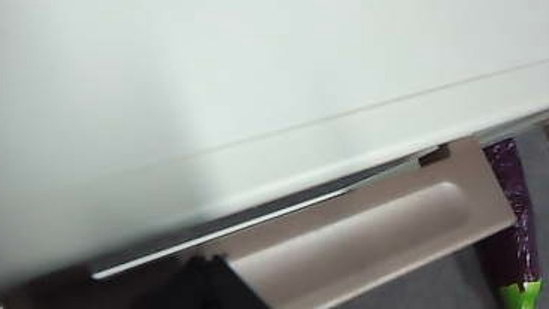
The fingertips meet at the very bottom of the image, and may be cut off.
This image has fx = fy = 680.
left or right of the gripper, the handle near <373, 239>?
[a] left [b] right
b
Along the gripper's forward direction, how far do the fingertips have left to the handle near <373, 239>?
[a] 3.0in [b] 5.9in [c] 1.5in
c
